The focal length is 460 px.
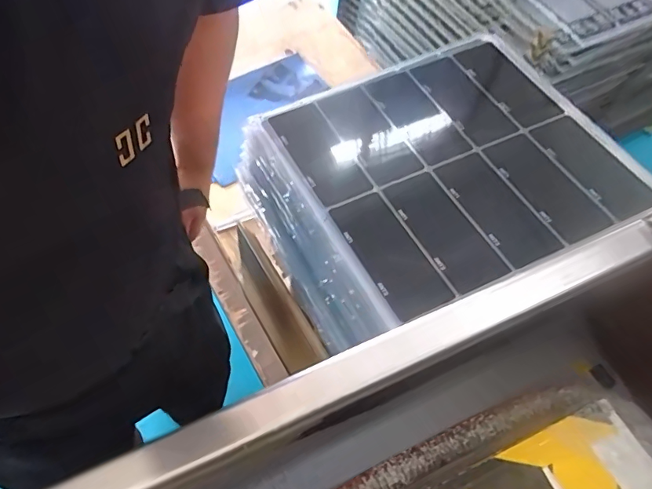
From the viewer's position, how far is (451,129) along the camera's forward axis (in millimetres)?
531

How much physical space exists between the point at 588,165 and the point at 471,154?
4.76 inches

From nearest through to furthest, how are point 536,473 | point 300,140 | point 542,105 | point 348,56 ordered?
point 536,473 → point 300,140 → point 542,105 → point 348,56

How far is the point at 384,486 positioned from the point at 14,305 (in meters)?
0.313

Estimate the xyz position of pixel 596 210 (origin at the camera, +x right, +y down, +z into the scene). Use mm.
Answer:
(253, -27, 485)

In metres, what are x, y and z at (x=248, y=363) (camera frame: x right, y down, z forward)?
(-0.184, 0.280, 1.026)

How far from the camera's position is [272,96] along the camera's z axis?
98.0cm

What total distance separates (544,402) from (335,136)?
324mm

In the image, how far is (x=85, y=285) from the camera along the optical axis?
0.306m

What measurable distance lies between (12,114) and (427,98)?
0.414 meters

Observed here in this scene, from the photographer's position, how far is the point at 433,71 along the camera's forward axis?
0.576 m

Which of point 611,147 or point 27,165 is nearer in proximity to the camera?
point 27,165

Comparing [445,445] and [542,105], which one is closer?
[445,445]

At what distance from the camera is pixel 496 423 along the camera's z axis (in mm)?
399

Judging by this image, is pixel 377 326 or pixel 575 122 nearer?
pixel 377 326

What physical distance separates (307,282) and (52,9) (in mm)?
307

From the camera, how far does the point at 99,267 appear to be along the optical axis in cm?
31.1

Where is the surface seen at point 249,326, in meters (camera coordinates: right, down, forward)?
(-0.186, 0.199, 1.059)

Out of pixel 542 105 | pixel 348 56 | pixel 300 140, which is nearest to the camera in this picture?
pixel 300 140

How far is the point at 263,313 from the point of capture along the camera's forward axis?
26.51 inches

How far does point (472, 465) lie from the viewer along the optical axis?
1.178 feet

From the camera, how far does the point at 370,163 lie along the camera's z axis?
1.622 ft

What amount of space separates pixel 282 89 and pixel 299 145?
0.528m
